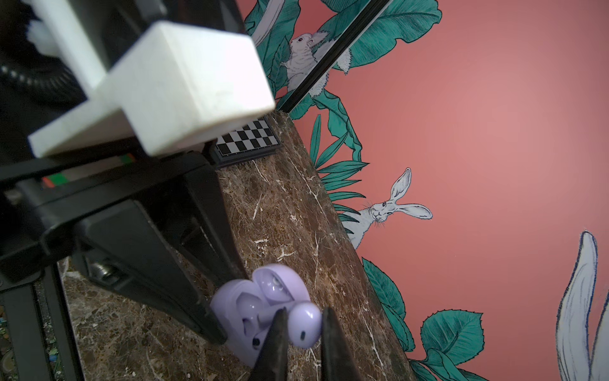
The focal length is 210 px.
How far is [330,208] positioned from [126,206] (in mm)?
739

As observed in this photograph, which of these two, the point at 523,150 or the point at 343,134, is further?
the point at 343,134

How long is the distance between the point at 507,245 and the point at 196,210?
31.33 inches

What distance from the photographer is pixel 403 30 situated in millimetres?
660

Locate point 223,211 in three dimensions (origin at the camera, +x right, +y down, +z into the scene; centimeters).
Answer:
(-4.6, 0.9, 12.5)

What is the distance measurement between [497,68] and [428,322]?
0.740 metres

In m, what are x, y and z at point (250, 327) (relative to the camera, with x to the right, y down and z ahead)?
(-0.026, 0.061, 0.107)

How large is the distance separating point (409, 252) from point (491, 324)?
279 mm

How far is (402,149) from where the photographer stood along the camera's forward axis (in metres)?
0.707

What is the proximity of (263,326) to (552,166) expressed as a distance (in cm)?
77.3

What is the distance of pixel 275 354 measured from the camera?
0.219 ft

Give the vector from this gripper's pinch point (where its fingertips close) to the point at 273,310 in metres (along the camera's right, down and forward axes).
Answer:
(-0.015, 0.004, 0.013)

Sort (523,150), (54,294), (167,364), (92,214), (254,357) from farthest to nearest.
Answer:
1. (523,150)
2. (167,364)
3. (54,294)
4. (254,357)
5. (92,214)

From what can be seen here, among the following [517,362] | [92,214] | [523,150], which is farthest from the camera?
[517,362]

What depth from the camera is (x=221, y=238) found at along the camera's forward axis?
0.120 metres

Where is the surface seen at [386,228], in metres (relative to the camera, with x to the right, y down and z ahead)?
(0.304, 0.110, 0.768)

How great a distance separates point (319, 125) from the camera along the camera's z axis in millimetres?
858

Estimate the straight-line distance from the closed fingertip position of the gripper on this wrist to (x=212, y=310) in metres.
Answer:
0.047

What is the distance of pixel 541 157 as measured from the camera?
532mm

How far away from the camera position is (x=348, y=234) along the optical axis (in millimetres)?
854

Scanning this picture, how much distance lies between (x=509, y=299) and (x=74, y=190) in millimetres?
897

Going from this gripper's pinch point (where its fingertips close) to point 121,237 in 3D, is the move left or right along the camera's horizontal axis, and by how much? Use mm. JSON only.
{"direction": "left", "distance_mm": 74}

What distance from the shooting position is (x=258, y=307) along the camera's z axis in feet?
0.356

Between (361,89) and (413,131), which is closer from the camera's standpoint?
(413,131)

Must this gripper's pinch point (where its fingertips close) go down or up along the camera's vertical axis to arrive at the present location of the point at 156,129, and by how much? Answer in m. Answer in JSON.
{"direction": "up", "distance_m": 0.067}

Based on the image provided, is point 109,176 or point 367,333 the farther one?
point 367,333

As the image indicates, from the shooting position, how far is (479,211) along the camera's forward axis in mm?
615
